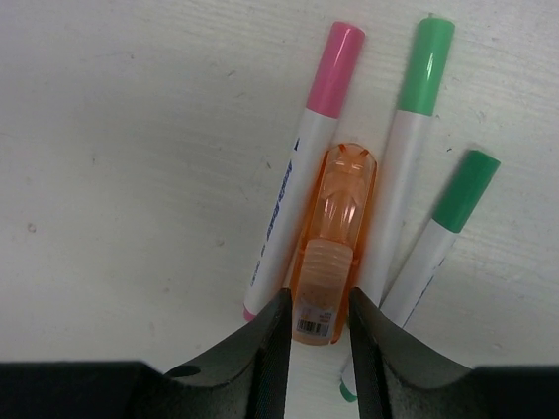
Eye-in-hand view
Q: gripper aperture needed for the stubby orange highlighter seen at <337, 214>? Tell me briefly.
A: It's about 2.5 cm across.
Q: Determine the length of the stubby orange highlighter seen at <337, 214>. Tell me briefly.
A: 8.4 cm or so.
